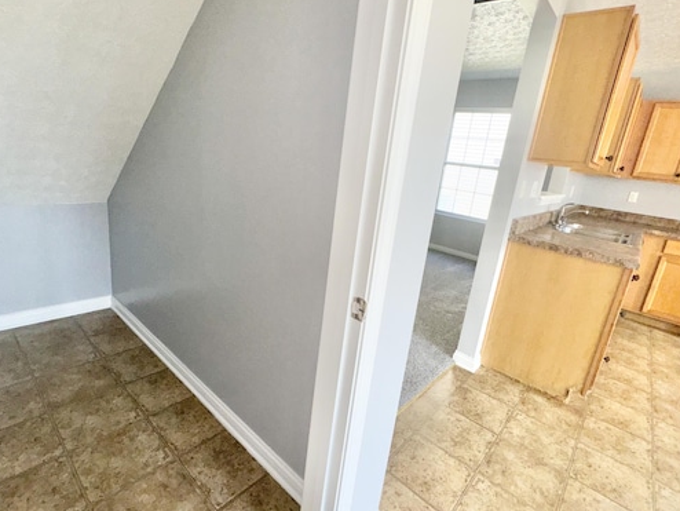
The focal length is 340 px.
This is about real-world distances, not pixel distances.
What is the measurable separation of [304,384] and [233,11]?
4.60 feet

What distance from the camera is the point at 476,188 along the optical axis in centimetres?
487

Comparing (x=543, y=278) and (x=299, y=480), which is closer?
(x=299, y=480)

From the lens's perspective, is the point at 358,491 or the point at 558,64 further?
the point at 558,64

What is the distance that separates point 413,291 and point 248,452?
3.68ft

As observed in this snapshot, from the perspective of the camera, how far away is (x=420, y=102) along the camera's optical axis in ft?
2.54

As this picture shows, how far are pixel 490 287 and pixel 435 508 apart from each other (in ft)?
4.18

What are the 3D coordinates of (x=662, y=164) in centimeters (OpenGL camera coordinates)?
(308, 88, -325)

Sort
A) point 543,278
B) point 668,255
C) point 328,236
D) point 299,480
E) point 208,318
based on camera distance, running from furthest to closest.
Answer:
point 668,255
point 543,278
point 208,318
point 299,480
point 328,236

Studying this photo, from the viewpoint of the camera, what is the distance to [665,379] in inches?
97.1

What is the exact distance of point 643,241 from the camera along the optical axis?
3.21 m

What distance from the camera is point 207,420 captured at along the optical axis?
65.7 inches

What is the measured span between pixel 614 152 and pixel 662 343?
1834 mm

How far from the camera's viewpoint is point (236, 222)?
1.36 metres

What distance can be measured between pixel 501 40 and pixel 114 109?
341cm

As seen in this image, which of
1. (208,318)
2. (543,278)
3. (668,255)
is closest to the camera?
(208,318)

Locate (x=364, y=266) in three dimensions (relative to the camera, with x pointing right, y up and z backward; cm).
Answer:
(6, -2, -80)

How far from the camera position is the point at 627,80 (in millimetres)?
1839

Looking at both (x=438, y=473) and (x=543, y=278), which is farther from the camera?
(x=543, y=278)

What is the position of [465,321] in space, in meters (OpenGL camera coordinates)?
(0.85, -0.44, -2.32)

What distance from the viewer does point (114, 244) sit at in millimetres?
2350

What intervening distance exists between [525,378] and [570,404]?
0.26 meters

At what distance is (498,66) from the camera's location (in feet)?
13.3
